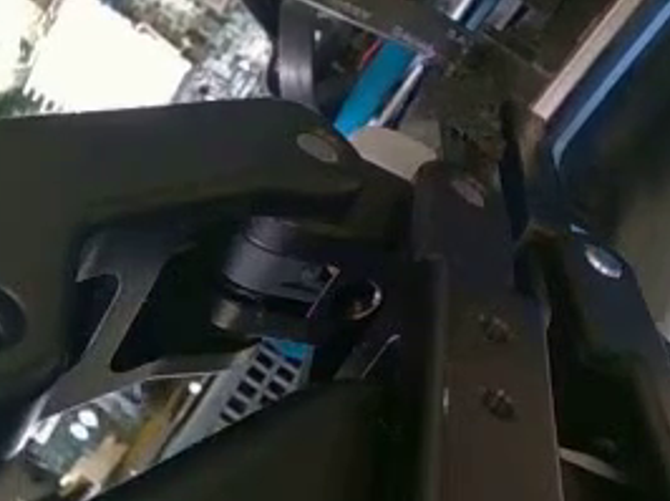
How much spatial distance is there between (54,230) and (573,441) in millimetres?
56

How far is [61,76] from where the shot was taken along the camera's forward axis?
0.335 m

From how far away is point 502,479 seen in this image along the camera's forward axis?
0.077 meters

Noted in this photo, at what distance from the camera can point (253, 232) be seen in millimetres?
106

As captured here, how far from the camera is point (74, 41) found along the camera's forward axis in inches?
12.93

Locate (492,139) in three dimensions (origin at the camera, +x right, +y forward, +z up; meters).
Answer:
(0.023, 0.142, 0.016)

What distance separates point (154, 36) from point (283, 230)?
232 millimetres

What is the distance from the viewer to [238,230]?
0.105 metres

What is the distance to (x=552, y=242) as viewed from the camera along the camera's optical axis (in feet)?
0.403

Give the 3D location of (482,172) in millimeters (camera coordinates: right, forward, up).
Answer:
(20, 131, 10)

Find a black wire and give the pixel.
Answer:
(369,11)

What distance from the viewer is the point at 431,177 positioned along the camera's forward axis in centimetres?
12.3

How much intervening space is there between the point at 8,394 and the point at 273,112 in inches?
2.06

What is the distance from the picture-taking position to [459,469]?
7.6 centimetres
